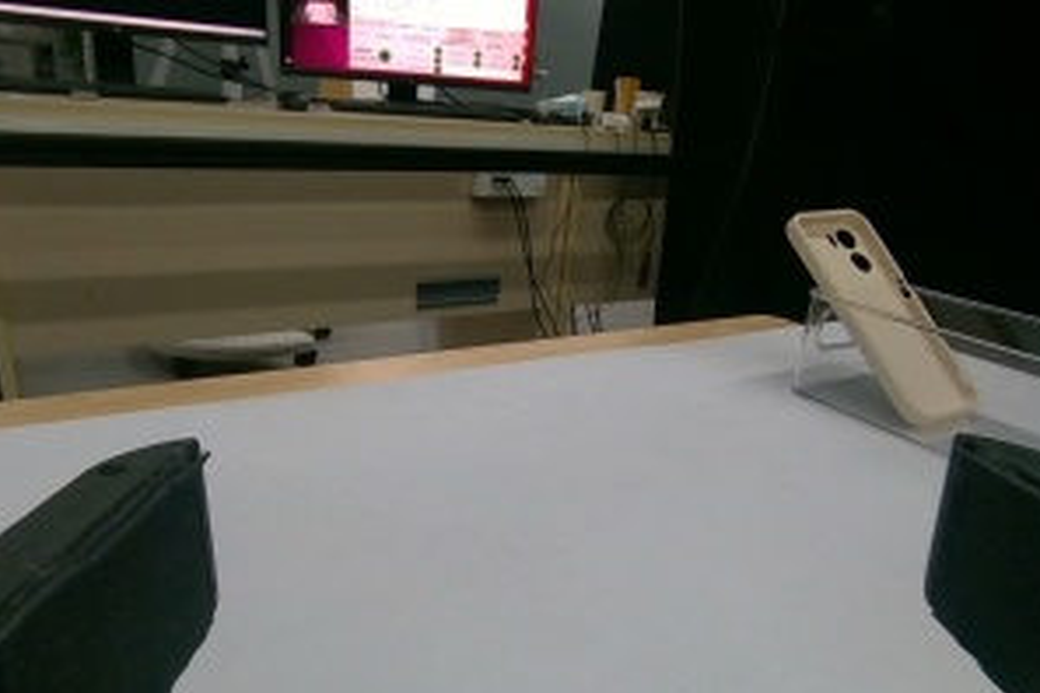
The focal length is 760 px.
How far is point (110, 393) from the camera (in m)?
0.502
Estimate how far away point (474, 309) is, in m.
1.755
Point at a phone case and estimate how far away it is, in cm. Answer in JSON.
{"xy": [845, 253], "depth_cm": 54.6}
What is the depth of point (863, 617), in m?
0.298
